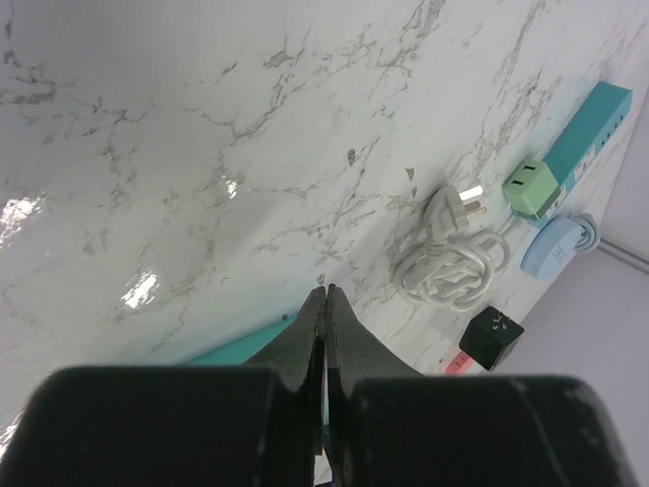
To fit around the green plug, the fingers should spread 5 centimeters.
